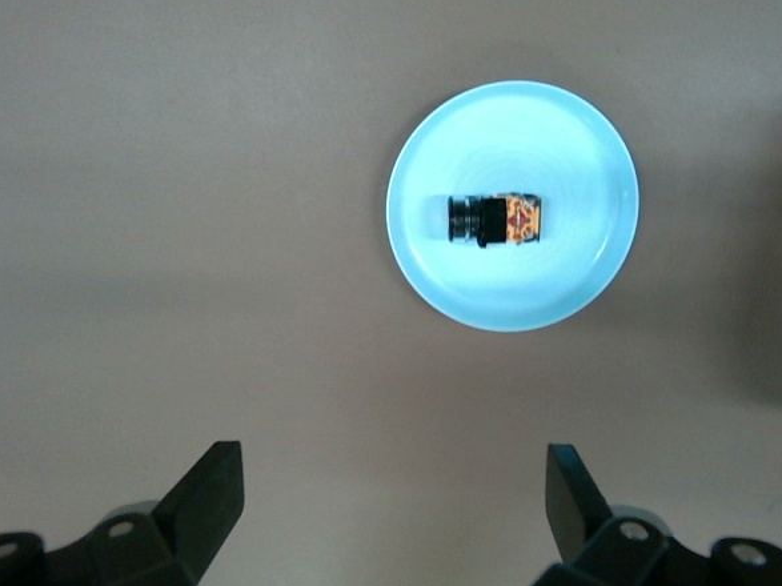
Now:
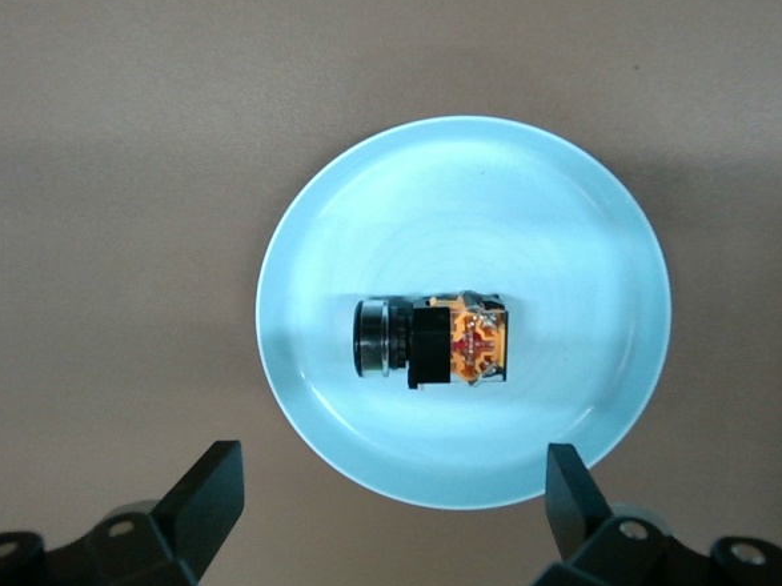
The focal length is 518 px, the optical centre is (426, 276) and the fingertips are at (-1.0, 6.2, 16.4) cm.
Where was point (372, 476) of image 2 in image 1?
[454, 309]
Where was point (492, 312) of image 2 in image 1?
[531, 200]
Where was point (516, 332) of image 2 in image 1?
[545, 214]
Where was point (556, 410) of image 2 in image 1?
[570, 267]
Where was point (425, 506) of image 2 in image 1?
[489, 330]
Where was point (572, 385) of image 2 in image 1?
[580, 250]
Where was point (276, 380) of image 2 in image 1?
[397, 249]
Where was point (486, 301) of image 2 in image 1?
[527, 194]
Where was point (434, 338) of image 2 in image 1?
[497, 215]
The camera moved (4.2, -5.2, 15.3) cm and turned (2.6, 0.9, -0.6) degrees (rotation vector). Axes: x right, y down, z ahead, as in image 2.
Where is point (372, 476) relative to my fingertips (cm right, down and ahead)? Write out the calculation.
Same point in image 1: (454, 309)
Lens distortion: small
Without the rotation = (454, 309) rotated by (-2.6, -0.9, 0.6) degrees = (445, 333)
Shift in y = 333 - 476 = -143 px
Pixels from centre = 333 - 276 = 57 px
Depth = (focal length × move down - pixels from centre × move ahead) / shift = (518 × (-5.2) - 57 × 15.3) / (-143) = (-2693.6 - 872.1) / (-143) = -3565.7 / (-143) = 24.9 cm
Right of the camera = (x - centre x) × depth / focal length = (372 - 426) × 24.9 / 518 = -2.6 cm
Down from the camera = (y - centre y) × depth / focal length = (476 - 276) × 24.9 / 518 = 9.6 cm
From the fingertips = (right, down, depth) - fingertips = (-2.6, 9.6, 24.9) - (-1.0, 6.2, 16.4) = (-1.6, 3.4, 8.5) cm
Between the fingers? no
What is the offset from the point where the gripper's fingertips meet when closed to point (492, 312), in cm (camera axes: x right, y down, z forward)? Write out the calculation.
Same point in image 1: (531, 200)
Lens distortion: small
Without the rotation = (531, 200) rotated by (-2.6, -0.9, 0.6) degrees = (523, 225)
Shift in y = 225 - 312 = -87 px
Pixels from centre = 225 - 276 = -51 px
Depth = (focal length × move down - pixels from centre × move ahead) / shift = (518 × (-5.2) - (-51) × 15.3) / (-87) = (-2693.6 - (-780.3)) / (-87) = -1913.3 / (-87) = 22.0 cm
Right of the camera = (x - centre x) × depth / focal length = (492 - 426) × 22.0 / 518 = 2.8 cm
Down from the camera = (y - centre y) × depth / focal length = (312 - 276) × 22.0 / 518 = 1.5 cm
From the fingertips = (right, down, depth) - fingertips = (2.8, 1.5, 22.0) - (-1.0, 6.2, 16.4) = (3.8, -4.7, 5.6) cm
Between the fingers? no
